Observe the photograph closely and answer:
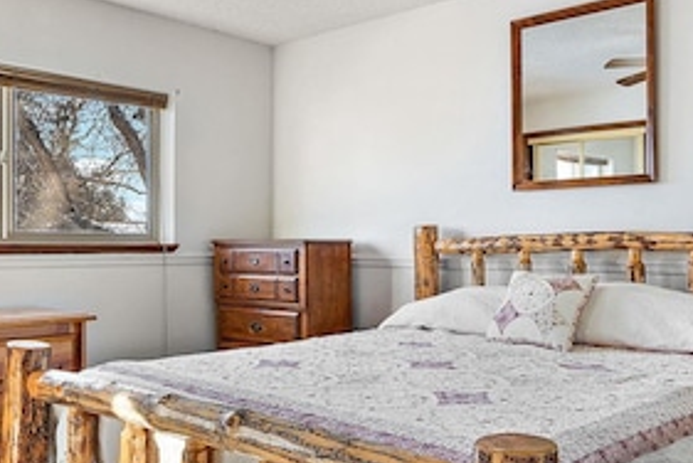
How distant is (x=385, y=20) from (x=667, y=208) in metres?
2.00

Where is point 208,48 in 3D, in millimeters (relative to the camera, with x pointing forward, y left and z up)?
(4812, 880, 1167)

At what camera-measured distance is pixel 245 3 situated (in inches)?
169

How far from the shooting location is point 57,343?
11.2 ft

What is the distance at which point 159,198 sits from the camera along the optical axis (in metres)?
4.63

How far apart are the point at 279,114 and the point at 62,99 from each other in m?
1.49

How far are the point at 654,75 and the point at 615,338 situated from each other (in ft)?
4.22

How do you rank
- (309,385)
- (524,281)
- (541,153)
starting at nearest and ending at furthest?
(309,385) → (524,281) → (541,153)

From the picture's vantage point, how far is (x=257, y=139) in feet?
16.8

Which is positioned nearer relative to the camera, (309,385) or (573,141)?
(309,385)

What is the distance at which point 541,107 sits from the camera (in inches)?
151

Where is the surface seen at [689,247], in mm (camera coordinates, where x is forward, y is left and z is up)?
(3252, -1463, -70)

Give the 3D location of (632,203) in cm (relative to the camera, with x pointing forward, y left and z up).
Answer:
(358, -134, 13)

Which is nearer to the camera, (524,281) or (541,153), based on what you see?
(524,281)

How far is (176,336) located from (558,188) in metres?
2.39

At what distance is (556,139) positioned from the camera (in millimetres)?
3792

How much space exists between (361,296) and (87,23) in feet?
7.24

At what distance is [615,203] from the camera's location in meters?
3.63

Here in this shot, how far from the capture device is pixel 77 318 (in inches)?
138

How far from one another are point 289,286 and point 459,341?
4.37 ft

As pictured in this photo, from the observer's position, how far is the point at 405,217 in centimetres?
444

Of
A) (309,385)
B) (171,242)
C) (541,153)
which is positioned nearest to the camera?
(309,385)

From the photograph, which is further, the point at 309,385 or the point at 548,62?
the point at 548,62
